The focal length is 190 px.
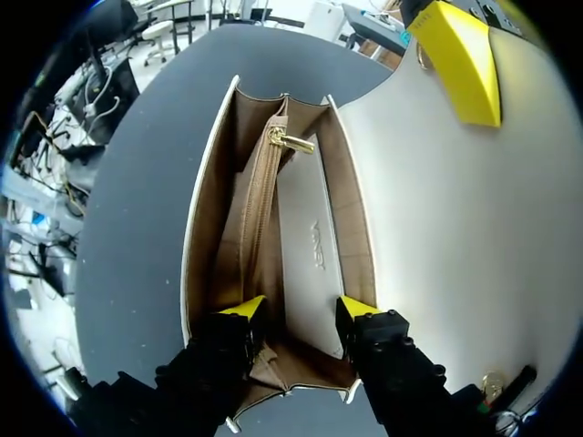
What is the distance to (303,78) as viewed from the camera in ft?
0.882

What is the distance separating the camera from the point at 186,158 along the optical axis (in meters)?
0.186

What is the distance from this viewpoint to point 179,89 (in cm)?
20.0

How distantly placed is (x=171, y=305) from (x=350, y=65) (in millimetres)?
557

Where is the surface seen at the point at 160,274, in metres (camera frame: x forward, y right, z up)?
(0.154, -0.144, -0.049)

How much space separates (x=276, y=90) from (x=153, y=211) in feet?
0.799

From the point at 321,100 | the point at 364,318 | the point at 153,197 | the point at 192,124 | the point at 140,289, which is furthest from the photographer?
the point at 321,100

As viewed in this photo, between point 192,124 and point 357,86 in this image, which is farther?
point 357,86

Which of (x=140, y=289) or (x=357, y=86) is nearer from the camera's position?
(x=140, y=289)

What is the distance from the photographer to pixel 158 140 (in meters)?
0.178

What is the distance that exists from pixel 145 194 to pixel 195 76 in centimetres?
21.8

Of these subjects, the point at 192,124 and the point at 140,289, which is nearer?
the point at 140,289

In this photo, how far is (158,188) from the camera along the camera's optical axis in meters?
0.170

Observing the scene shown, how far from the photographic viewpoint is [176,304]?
153 mm

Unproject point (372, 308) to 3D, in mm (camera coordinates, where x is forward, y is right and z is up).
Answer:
(94, 39, -45)

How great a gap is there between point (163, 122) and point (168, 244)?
169 millimetres

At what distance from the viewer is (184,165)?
0.184 m

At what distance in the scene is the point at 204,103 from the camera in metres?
0.206

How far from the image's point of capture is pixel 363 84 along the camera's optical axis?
0.319 m

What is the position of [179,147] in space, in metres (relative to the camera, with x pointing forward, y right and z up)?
(0.186, -0.147, 0.095)

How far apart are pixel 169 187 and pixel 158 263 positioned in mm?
84

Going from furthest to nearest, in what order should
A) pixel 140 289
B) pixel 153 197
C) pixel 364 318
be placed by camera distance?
pixel 153 197 → pixel 140 289 → pixel 364 318

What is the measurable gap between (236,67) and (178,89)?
108 millimetres
